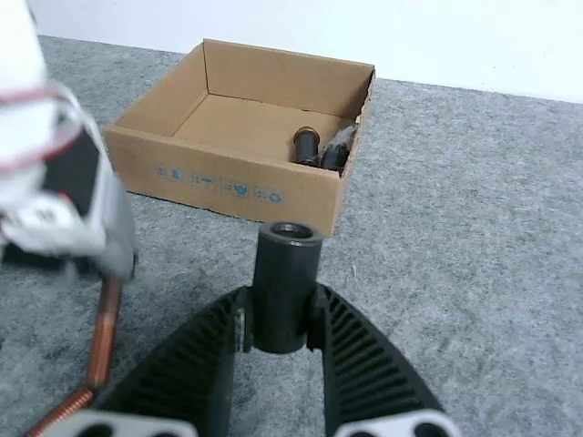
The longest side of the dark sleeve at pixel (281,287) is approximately four centimetres.
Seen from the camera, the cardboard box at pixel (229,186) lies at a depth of twenty-six centimetres.
